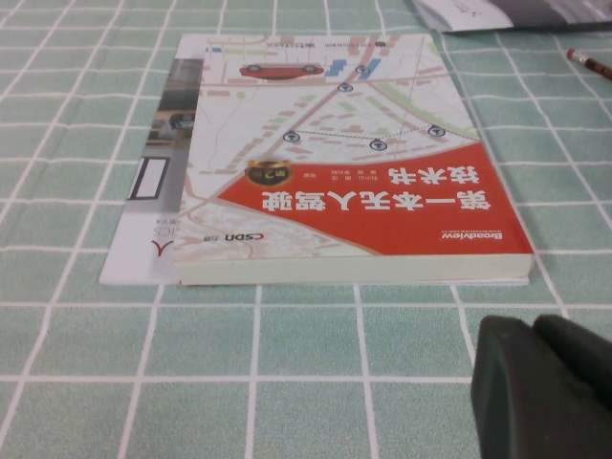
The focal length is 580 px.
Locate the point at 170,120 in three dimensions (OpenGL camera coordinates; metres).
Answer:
(-0.098, 0.082, -0.415)

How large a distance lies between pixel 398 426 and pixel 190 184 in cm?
18.2

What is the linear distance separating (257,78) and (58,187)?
162mm

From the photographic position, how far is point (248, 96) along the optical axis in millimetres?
418

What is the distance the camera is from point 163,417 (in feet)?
0.818

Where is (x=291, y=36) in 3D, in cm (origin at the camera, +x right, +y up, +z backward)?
(-1.4, 16.8, -49.3)

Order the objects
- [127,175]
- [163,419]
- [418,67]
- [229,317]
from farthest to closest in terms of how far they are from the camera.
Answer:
[418,67]
[127,175]
[229,317]
[163,419]

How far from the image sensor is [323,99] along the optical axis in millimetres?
410

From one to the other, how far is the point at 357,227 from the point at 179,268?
0.094 m

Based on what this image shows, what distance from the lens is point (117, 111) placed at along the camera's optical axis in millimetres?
439

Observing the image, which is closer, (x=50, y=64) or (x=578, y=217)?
(x=578, y=217)

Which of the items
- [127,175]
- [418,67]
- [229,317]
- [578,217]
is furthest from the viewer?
[418,67]

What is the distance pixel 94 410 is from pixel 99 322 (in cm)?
5.0

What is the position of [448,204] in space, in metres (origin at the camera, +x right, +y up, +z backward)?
(0.076, 0.017, -0.316)

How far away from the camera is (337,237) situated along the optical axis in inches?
11.79

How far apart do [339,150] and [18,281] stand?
0.644 feet

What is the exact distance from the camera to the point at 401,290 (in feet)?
0.971

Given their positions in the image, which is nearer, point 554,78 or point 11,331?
point 11,331

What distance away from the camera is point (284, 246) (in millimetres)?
297

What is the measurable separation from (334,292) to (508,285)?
87mm

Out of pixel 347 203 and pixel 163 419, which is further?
pixel 347 203

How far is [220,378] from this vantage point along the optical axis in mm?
262

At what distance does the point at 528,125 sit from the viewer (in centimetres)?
40.2
